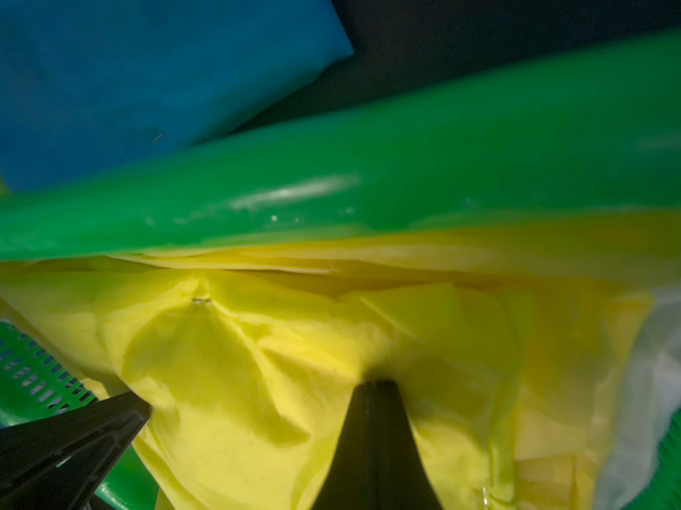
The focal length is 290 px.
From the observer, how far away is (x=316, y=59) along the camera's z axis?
107 mm

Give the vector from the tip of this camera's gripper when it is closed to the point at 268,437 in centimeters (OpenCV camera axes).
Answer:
(-4.2, 2.2, 2.9)

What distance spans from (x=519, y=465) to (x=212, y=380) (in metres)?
0.125

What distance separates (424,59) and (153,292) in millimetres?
135

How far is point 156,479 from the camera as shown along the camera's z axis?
16.6 centimetres

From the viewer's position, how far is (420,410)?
96 millimetres

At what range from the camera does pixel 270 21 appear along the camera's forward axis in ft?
0.325

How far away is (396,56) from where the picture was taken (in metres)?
0.103

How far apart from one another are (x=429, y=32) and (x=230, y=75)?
7.3 cm

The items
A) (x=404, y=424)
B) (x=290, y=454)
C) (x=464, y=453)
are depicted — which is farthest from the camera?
(x=290, y=454)

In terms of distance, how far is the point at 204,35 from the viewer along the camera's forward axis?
10.4 centimetres

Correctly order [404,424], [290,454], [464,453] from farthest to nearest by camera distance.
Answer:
[290,454], [464,453], [404,424]

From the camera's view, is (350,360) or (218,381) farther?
(218,381)

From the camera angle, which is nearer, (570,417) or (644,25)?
(644,25)

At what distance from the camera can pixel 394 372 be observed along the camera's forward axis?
100 millimetres

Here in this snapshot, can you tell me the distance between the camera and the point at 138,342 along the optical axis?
0.140 metres

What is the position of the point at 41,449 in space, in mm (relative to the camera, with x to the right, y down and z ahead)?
(-126, 77, 133)

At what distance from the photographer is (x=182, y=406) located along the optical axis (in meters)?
0.138

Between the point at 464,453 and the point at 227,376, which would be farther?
the point at 227,376

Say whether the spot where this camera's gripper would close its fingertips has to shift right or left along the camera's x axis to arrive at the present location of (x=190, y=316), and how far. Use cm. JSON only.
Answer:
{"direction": "left", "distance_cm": 7.3}

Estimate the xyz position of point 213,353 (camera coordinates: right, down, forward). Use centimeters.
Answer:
(-5.2, 3.8, 12.3)

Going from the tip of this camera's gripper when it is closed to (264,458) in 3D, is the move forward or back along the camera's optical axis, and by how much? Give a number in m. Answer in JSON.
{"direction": "forward", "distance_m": 0.032}

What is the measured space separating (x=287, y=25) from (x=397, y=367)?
118 mm

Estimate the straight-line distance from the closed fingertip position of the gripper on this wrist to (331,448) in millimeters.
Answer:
28

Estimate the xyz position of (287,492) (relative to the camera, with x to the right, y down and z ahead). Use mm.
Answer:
(-22, 96, 128)

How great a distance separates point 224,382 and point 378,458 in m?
0.084

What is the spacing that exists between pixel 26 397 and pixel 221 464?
15.8cm
